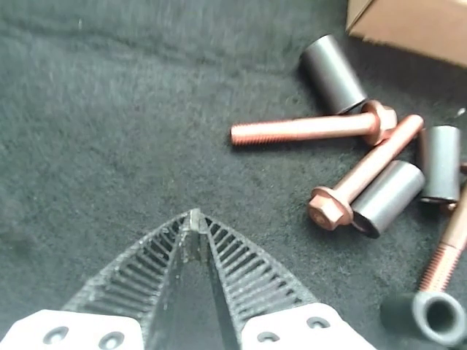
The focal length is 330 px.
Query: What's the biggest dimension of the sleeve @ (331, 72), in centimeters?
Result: 3.6 cm
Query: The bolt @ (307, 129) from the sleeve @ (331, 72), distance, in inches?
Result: 1.1 in
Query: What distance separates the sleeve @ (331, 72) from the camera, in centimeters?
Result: 15.3 cm
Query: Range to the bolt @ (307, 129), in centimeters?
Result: 15.1 cm
